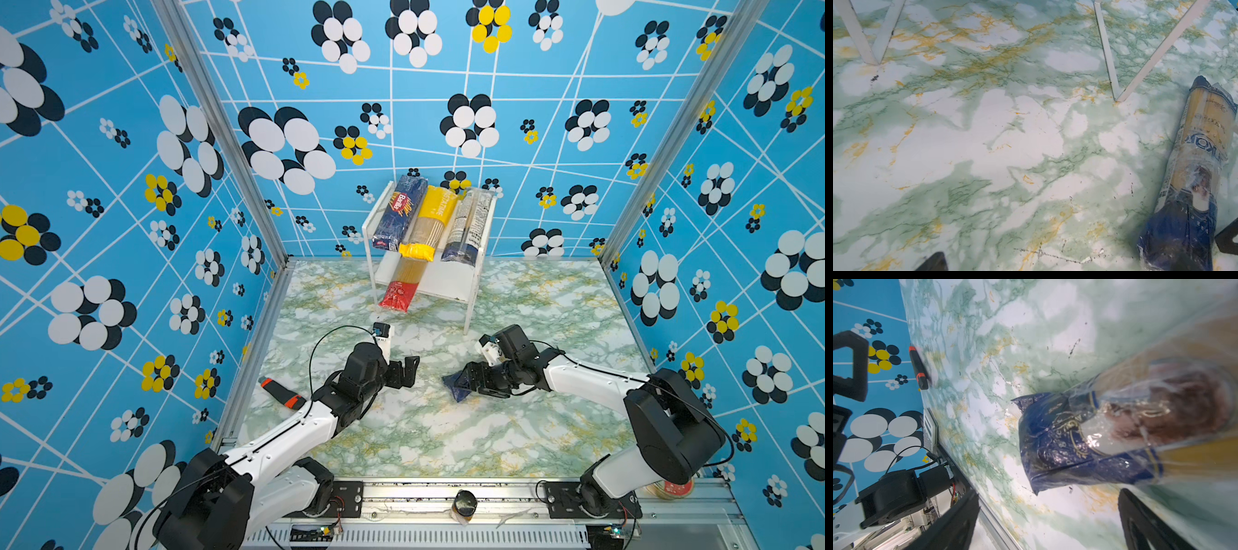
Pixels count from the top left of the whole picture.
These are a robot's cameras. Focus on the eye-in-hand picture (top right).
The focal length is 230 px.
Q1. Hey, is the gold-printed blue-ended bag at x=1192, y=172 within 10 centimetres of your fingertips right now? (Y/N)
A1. N.

